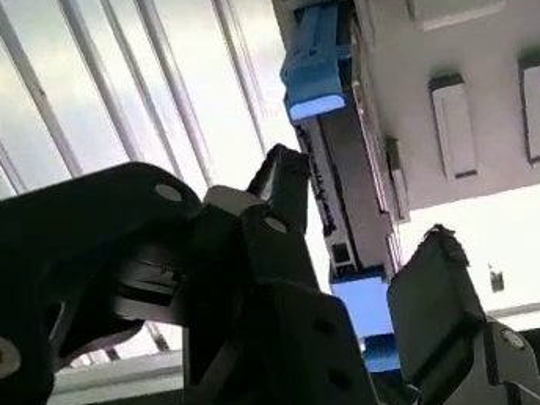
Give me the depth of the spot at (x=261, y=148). Roughly 0.375 m.
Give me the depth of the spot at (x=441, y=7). Roughly 0.186 m.
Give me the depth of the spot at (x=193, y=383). Roughly 0.104 m.
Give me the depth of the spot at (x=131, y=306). Roughly 0.104 m.
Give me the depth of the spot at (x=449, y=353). Roughly 0.122 m.
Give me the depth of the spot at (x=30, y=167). Roughly 0.398 m.
